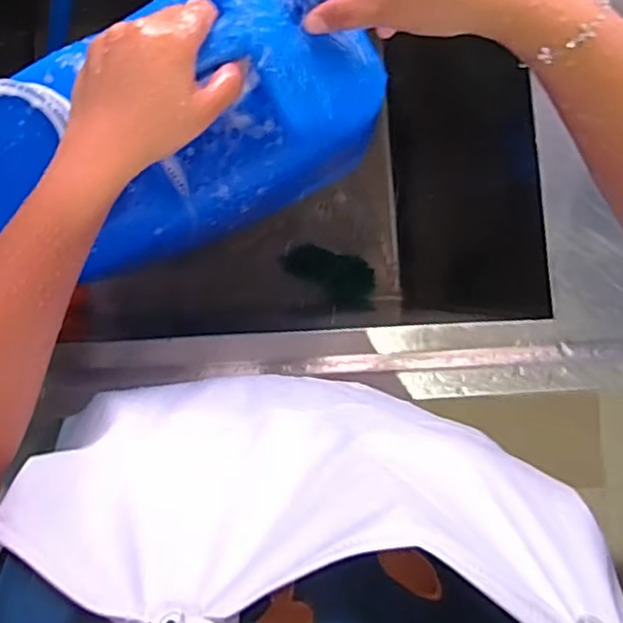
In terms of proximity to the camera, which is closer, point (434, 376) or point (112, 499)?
point (112, 499)

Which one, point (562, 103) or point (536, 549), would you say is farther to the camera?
point (562, 103)

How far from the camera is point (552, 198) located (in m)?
0.589

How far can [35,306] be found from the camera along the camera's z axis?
1.124ft

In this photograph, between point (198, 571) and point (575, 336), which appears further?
point (575, 336)

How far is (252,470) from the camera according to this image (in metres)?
0.313

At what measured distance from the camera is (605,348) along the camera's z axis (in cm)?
60.3

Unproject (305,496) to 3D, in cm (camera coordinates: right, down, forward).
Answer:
(-0.7, 7.5, 28.7)

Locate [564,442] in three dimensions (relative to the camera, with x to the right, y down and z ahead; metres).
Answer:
(0.207, 0.103, 0.625)

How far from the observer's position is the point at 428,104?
2.867 feet

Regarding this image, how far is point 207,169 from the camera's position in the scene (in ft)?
1.443

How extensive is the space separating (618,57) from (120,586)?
1.045ft

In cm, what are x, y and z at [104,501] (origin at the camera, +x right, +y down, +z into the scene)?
(-9.8, 8.5, 29.6)

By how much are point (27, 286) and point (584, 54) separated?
313 mm

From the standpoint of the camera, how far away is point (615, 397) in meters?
0.610

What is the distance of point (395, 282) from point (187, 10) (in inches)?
24.56

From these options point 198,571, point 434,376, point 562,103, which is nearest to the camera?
point 198,571

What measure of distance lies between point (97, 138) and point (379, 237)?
2.047 feet

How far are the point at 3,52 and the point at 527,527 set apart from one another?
52.1cm

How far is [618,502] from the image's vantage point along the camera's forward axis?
0.616 m

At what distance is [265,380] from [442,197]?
0.538 m

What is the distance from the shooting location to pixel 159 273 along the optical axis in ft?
2.677

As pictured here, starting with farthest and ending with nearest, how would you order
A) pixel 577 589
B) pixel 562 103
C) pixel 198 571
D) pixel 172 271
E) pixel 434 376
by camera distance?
1. pixel 172 271
2. pixel 434 376
3. pixel 562 103
4. pixel 577 589
5. pixel 198 571
